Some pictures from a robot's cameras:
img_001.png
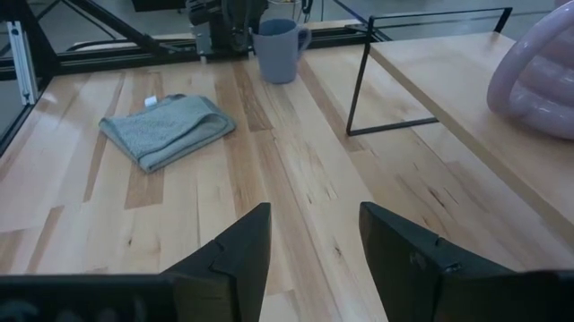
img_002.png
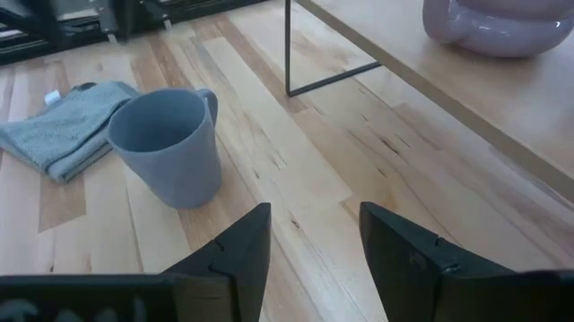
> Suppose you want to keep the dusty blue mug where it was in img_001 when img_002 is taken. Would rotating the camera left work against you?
no
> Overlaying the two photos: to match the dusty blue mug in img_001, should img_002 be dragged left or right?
right
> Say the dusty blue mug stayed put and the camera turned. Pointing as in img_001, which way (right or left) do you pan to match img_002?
right
